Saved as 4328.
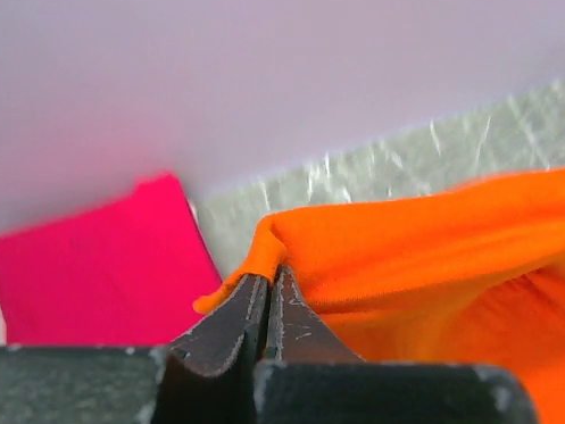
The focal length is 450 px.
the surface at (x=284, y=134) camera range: 59.8cm
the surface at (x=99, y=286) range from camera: 48.5cm
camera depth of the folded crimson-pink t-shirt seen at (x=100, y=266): 49.9cm
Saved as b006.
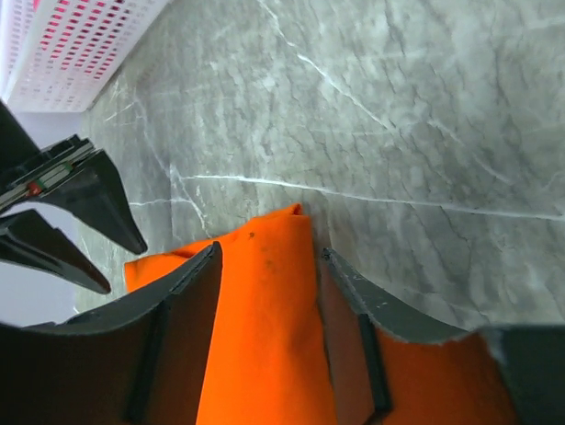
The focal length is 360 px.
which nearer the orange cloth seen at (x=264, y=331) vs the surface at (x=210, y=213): the orange cloth seen at (x=264, y=331)
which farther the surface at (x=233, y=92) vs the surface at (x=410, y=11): the surface at (x=233, y=92)
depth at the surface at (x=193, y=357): 10.6cm
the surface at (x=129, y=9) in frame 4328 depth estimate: 39.4cm
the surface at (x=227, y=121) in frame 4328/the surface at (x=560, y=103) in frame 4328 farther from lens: the surface at (x=560, y=103) in frame 4328
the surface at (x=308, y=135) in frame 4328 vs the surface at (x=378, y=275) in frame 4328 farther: the surface at (x=308, y=135) in frame 4328
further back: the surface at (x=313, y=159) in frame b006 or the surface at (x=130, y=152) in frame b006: the surface at (x=130, y=152) in frame b006
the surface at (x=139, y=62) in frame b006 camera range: 41.6cm
